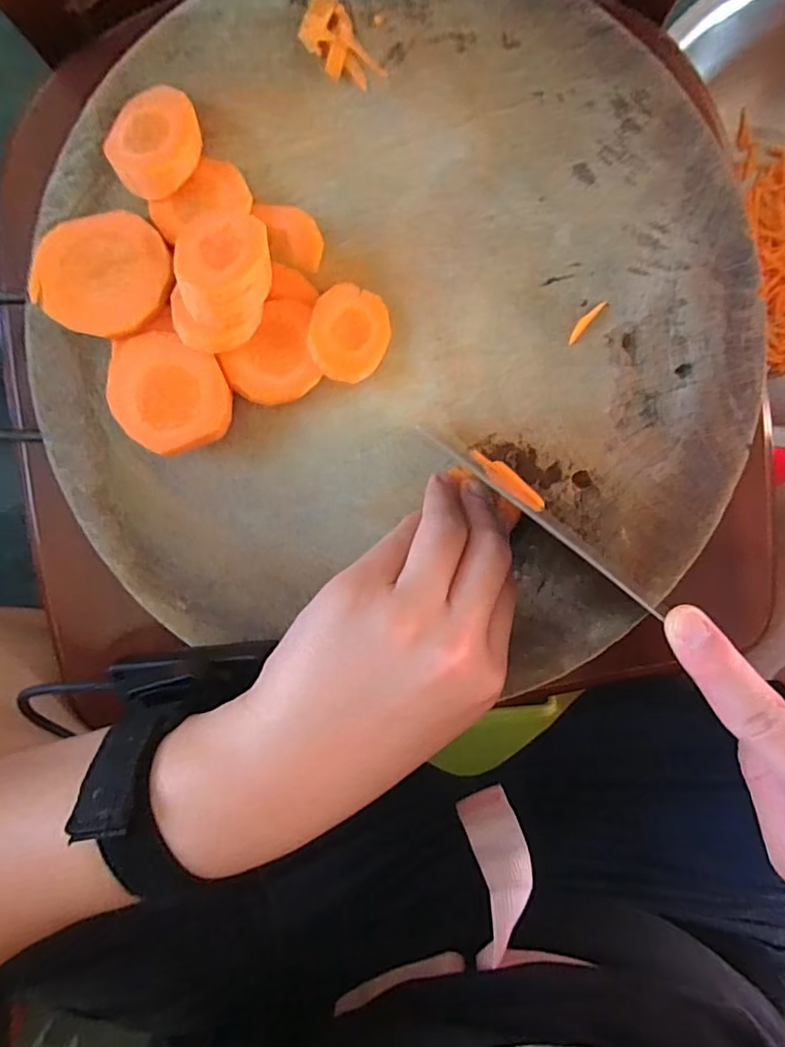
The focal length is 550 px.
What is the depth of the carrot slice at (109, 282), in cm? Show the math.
Endpoints: (29, 277), (173, 277)
Real span ≈ 6.2 cm
Apparent span = 173 - 29 = 144 px
Distance from the camera = focal length × real span / apparent span = 550 × 6.2 / 144 = 23.7 cm
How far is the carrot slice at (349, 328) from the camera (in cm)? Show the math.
Endpoints: (349, 283), (349, 384)
Real span ≈ 4.7 cm
Apparent span = 384 - 283 = 101 px
Distance from the camera = focal length × real span / apparent span = 550 × 4.7 / 101 = 25.6 cm
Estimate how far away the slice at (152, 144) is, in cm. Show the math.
Endpoints: (153, 87), (152, 201)
Real span ≈ 4.9 cm
Apparent span = √((153 - 152)² + (201 - 87)²) = 114 px
Distance from the camera = focal length × real span / apparent span = 550 × 4.9 / 114 = 23.6 cm
